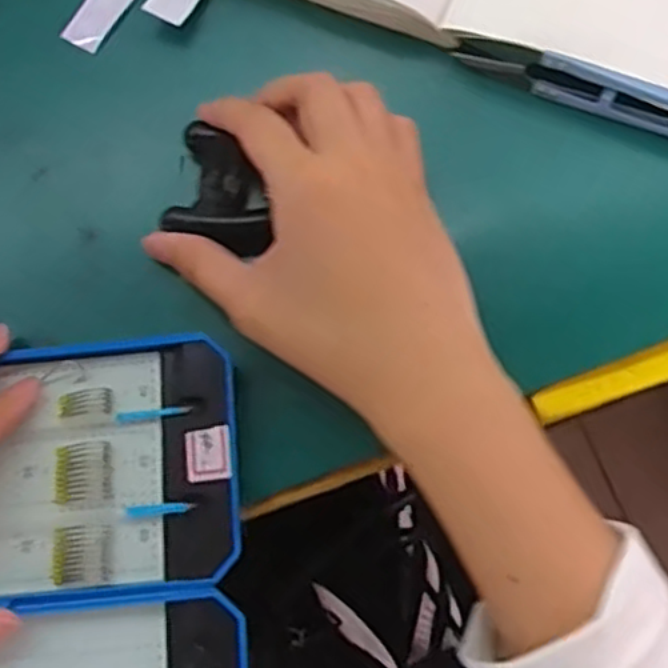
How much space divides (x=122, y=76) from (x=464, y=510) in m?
0.233

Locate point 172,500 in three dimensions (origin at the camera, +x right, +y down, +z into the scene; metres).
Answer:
(-0.058, 0.058, 0.305)

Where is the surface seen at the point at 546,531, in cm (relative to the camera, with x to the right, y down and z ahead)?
(6.8, 6.2, 27.7)

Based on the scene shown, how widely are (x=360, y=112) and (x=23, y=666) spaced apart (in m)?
0.226

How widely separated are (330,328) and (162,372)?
80 millimetres

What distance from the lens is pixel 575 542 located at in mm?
277

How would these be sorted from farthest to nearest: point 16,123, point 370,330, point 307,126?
1. point 16,123
2. point 307,126
3. point 370,330

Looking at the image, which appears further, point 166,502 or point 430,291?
point 166,502

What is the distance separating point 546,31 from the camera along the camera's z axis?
1.095ft

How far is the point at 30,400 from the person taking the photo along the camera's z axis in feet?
1.032

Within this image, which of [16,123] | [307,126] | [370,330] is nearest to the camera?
[370,330]

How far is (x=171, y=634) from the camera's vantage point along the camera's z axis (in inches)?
11.79

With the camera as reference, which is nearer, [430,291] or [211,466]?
[430,291]

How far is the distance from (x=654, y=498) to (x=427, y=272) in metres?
0.873

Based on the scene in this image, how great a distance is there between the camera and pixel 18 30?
362 millimetres

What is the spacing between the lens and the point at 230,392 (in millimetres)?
306

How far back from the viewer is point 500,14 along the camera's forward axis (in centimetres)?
33.4

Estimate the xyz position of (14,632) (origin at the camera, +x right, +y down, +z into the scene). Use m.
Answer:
(-0.109, 0.100, 0.297)

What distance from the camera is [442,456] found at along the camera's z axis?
0.892 feet

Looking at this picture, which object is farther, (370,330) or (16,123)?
(16,123)

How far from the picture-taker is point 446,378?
0.880 ft

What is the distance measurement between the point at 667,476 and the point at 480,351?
85.7 centimetres

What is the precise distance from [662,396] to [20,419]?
88.9 cm
